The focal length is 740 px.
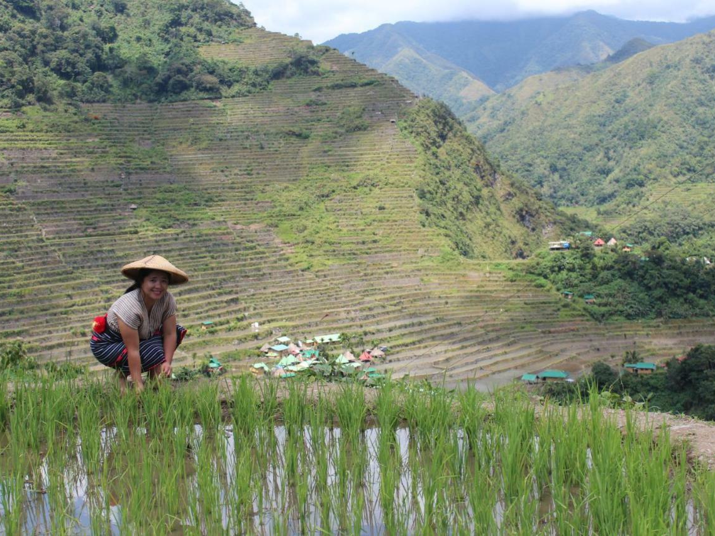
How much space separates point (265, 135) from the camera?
37.5 m

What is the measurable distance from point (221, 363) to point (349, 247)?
10832 millimetres

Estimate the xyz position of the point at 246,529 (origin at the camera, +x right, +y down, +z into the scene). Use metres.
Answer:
(-0.45, 1.06, 3.02)

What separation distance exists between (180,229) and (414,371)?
495 inches

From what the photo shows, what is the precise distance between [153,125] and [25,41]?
9.37 meters

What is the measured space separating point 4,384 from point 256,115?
1424 inches

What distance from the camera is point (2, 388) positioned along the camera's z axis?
13.9 ft

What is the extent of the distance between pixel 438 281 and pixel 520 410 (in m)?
23.5

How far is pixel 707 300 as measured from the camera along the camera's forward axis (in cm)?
2657

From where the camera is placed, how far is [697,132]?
7596 centimetres

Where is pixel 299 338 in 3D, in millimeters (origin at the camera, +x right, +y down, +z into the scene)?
(-1713, 2065, 21858)

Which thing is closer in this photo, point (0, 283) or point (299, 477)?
point (299, 477)

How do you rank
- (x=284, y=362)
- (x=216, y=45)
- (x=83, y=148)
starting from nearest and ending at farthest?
(x=284, y=362)
(x=83, y=148)
(x=216, y=45)

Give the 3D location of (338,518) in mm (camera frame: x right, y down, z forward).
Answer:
(-83, 1066, 3166)

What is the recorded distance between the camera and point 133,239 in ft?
86.6

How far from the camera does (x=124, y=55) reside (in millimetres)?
43750

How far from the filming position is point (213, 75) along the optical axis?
1649 inches

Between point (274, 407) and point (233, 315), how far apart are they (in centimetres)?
1905

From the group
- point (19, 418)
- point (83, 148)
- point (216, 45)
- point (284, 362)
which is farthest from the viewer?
point (216, 45)

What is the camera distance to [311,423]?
12.7 ft

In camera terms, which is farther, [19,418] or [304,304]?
[304,304]

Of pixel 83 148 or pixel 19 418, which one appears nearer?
pixel 19 418

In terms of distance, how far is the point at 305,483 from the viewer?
3.31 m
